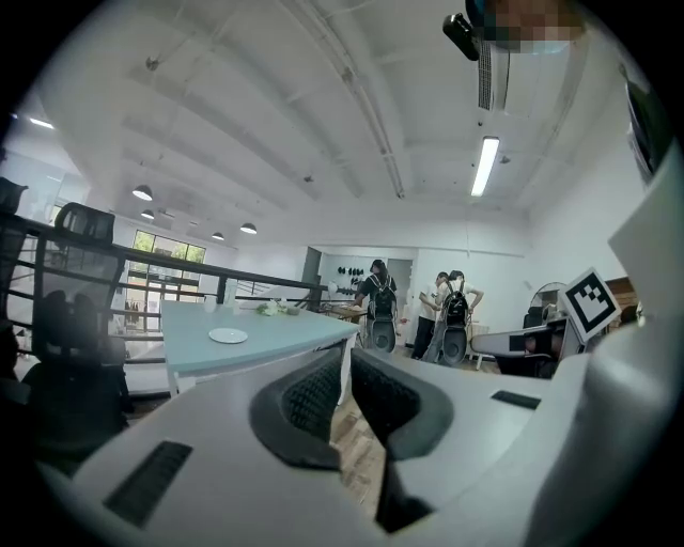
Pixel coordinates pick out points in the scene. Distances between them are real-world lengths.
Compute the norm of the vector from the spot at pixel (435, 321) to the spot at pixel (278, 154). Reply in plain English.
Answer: The real-world distance between the spot at pixel (435, 321) and the spot at pixel (278, 154) is approximately 4587 mm.
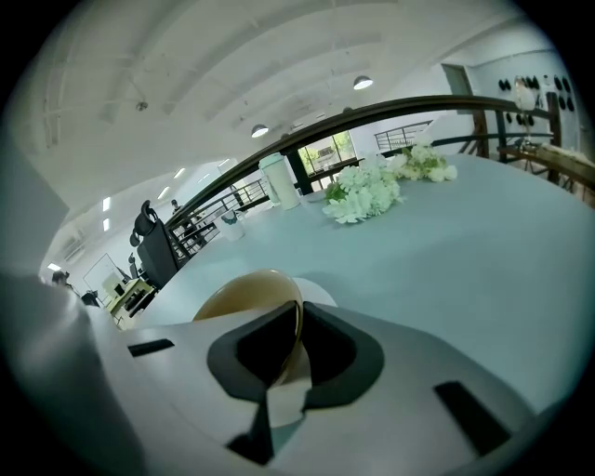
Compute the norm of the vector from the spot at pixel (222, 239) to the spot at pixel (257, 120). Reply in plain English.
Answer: The real-world distance between the spot at pixel (222, 239) and the spot at pixel (257, 120) is approximately 5798 mm.
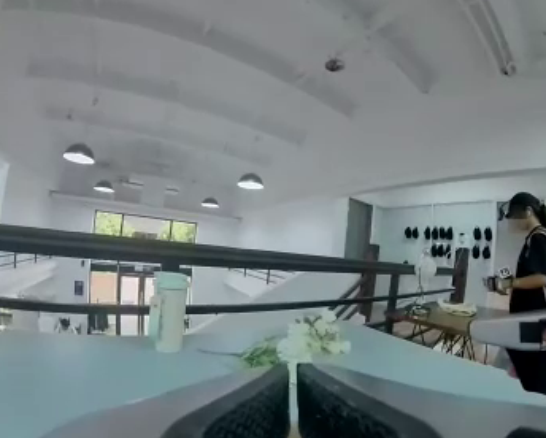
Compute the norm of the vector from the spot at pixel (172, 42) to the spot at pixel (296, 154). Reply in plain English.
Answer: The real-world distance between the spot at pixel (172, 42) and the spot at pixel (296, 154) is approximately 3376 mm.
